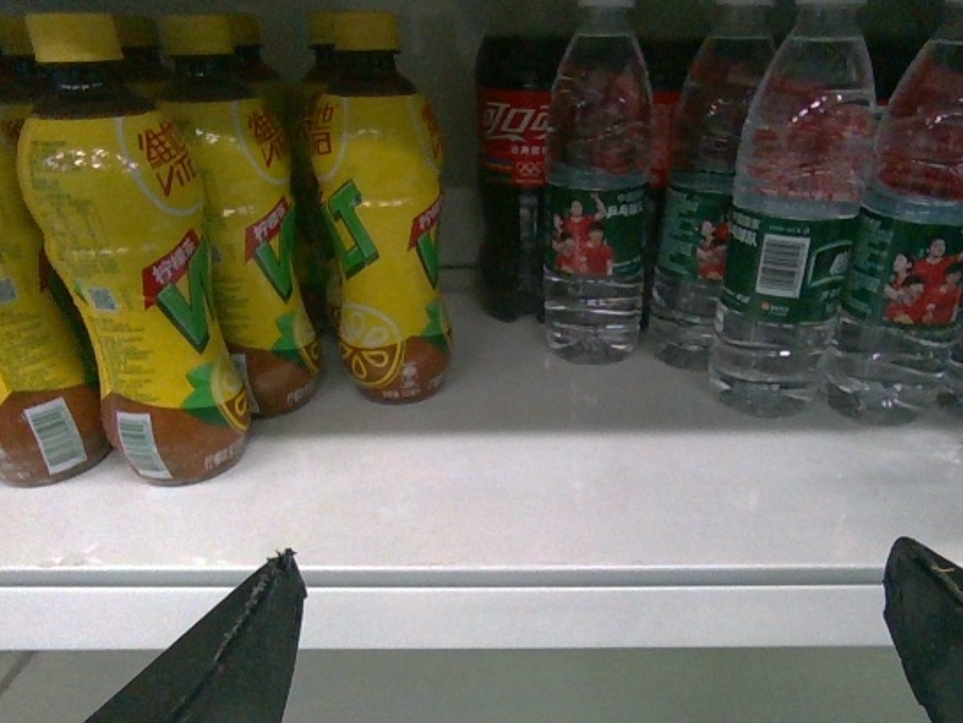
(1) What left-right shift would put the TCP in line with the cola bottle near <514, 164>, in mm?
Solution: It's 13 millimetres left.
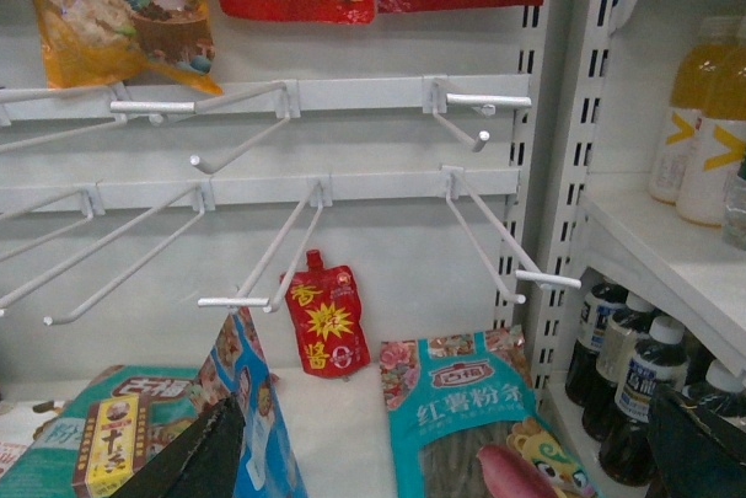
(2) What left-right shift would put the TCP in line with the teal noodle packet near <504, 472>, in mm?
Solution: It's 94 millimetres right.
